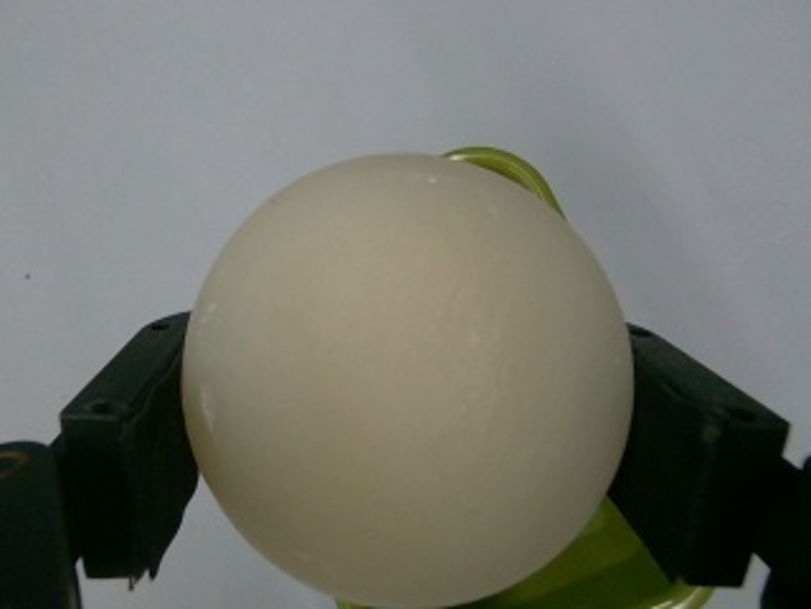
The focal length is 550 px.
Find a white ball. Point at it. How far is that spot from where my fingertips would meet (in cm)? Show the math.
Where the fingertips would meet: at (379, 336), depth ≈ 11.2 cm
White ball: at (409, 356), depth ≈ 6.7 cm
Ahead = object depth − fingertip depth = 6.7 − 11.2 = -4.5 cm
Right of the fingertips ≈ 0.0 cm
Down from the fingertips ≈ 0.0 cm
Distance = √(ahead² + right² + down²) = √((-4.5)² + 0.0² + 0.0²) = 4.5 cm
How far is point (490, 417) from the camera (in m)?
0.07
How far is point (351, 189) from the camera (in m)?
0.07
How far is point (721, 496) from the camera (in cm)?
6.6
